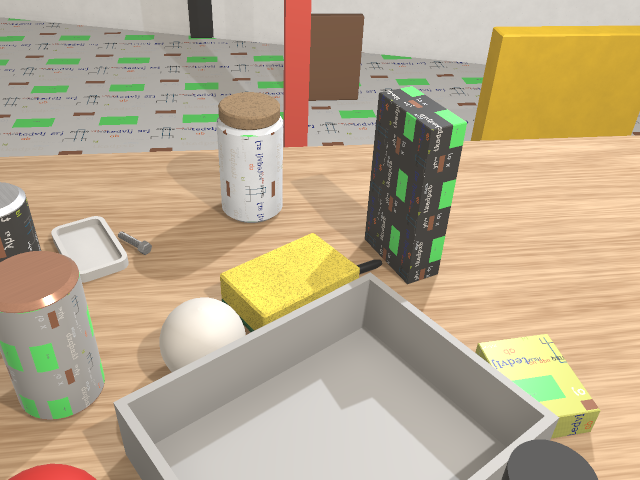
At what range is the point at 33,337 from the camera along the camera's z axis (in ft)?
1.444

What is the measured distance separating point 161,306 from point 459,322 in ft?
0.932

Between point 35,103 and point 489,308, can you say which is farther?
point 35,103

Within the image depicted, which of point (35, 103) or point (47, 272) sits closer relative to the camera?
point (47, 272)

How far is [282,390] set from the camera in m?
0.526

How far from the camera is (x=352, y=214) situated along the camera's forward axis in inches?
29.25

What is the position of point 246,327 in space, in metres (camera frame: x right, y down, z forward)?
(-0.068, 0.081, 0.585)

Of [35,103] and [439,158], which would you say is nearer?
[439,158]

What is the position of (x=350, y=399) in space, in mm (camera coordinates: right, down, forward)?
(25, 131, 521)

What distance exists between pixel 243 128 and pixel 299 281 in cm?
17.4

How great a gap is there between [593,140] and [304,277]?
555 millimetres

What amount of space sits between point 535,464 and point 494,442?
0.970 feet

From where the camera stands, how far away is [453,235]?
0.717 meters

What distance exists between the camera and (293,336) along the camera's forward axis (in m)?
0.526

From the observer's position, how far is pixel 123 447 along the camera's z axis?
48.0 cm

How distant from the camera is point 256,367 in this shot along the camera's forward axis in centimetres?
51.4

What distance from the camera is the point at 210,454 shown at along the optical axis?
475mm
